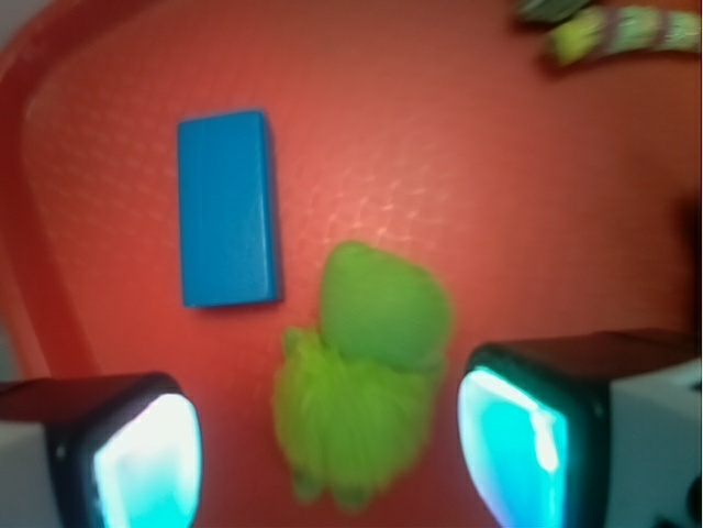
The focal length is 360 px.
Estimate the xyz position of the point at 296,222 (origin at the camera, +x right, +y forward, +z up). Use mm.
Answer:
(-13, 120, 15)

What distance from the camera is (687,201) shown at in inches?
4.51

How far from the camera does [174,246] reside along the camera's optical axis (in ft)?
0.400

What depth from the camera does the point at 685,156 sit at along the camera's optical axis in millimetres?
116

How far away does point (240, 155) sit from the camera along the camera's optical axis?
0.111 m

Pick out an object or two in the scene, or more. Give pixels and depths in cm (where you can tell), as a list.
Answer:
- rope toy (621, 26)
- single blue block (227, 208): 11.0 cm

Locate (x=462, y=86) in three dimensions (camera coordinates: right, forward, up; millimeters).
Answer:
(45, 122, 63)

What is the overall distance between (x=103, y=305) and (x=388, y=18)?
0.470 ft

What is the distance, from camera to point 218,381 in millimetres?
117

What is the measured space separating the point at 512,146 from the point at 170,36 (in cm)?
13.1

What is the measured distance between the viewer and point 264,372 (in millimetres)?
116

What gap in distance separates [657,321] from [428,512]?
0.318ft

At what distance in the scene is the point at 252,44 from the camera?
128 mm

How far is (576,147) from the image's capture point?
11.8cm

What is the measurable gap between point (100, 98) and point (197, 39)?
0.140ft
